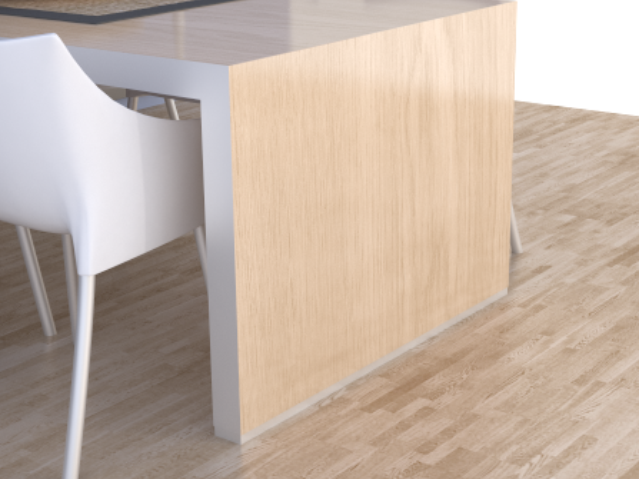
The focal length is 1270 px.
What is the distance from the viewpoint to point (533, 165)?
170 inches

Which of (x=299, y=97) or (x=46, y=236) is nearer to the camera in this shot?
(x=299, y=97)

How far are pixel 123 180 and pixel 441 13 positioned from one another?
2.88 feet

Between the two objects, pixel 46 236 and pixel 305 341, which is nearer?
pixel 305 341

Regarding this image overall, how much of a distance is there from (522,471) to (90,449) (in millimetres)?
794

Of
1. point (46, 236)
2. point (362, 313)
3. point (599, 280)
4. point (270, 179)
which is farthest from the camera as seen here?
point (46, 236)

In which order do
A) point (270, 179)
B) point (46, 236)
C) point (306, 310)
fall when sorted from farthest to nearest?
1. point (46, 236)
2. point (306, 310)
3. point (270, 179)

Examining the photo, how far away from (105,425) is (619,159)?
2.48 m

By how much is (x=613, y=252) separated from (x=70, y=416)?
1.74 m

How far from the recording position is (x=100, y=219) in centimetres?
220

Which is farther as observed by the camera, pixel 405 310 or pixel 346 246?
pixel 405 310

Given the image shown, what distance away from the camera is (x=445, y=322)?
9.57ft

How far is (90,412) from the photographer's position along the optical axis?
2.52 meters

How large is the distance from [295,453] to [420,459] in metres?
0.23

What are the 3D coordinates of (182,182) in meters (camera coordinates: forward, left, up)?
(2.35, 0.26, 0.11)

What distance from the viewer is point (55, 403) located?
256 centimetres

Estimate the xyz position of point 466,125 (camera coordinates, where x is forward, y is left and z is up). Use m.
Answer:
(2.83, -0.33, 0.26)

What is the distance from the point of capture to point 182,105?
5356 mm

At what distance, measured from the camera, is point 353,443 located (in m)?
2.39

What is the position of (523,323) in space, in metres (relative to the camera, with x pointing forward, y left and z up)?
(2.95, -0.47, -0.19)

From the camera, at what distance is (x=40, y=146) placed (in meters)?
2.16

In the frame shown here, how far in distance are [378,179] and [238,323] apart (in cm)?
48

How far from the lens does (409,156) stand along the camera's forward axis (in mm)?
2670
